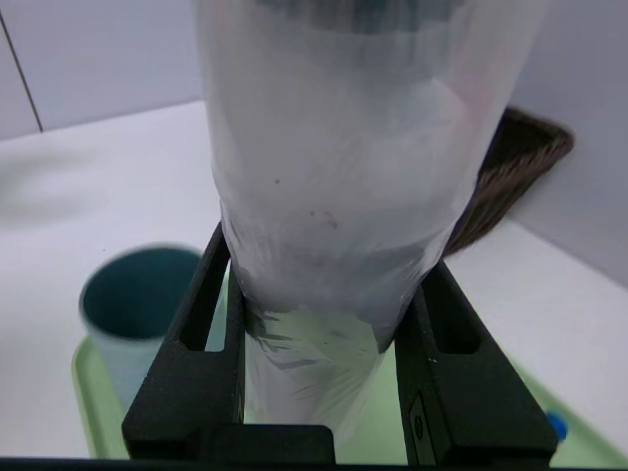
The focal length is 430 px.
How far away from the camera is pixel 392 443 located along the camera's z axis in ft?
0.895

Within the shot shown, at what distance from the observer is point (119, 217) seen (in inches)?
17.39

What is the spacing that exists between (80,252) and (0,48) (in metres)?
0.332

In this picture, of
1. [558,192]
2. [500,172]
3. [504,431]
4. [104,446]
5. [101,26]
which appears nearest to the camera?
[504,431]

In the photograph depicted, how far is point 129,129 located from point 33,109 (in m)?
0.131

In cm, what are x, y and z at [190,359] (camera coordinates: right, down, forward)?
(-2.4, 2.4, 8.1)

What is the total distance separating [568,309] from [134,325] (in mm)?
363

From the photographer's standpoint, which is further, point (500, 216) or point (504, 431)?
point (500, 216)

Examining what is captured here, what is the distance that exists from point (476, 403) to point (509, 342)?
314 mm

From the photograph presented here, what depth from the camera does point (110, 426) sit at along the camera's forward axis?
25.5 centimetres

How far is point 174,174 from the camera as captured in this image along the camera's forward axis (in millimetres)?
529

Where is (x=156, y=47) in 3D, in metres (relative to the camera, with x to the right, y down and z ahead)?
(-0.239, -0.284, 0.625)

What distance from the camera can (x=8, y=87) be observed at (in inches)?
21.18

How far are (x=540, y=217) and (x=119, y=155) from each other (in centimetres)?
51.2

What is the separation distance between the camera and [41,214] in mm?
431

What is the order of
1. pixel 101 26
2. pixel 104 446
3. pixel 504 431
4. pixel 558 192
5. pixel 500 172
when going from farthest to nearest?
1. pixel 101 26
2. pixel 558 192
3. pixel 500 172
4. pixel 104 446
5. pixel 504 431

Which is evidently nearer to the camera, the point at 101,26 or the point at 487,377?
the point at 487,377

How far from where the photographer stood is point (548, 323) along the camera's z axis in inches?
14.93

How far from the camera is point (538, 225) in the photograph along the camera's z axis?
458mm

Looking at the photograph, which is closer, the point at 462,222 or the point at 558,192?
the point at 462,222

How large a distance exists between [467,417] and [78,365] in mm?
292

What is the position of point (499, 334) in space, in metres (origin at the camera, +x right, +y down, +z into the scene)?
(0.152, 0.082, 0.364)

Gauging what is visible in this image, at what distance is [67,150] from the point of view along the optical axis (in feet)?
1.816
